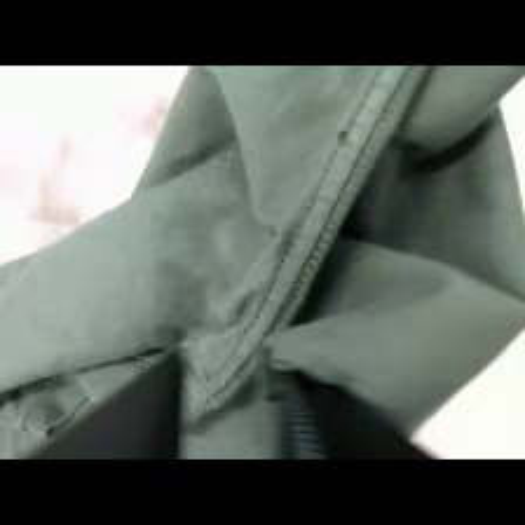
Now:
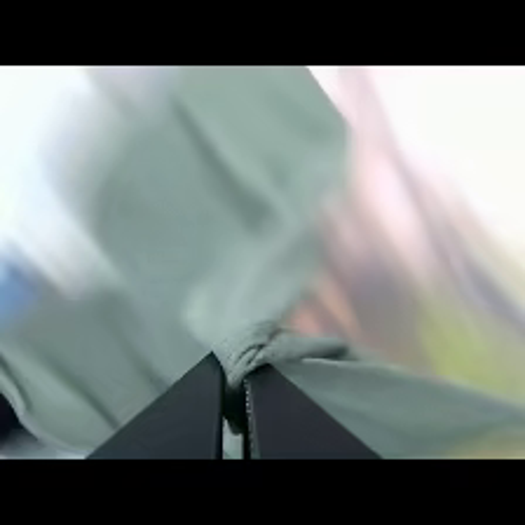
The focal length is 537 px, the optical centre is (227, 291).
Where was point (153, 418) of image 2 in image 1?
on the gripper
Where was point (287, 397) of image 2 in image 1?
on the gripper
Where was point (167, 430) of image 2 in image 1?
on the gripper
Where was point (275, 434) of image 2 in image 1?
on the gripper
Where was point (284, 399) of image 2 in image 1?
on the gripper
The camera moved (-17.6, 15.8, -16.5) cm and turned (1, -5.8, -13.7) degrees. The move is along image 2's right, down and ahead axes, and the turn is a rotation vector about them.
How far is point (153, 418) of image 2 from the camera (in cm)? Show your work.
Match in image 1: it moves with the camera, so can't triangulate
Depth ≈ 13.7 cm
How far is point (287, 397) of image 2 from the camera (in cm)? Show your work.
Match in image 1: it moves with the camera, so can't triangulate
Depth ≈ 15.2 cm
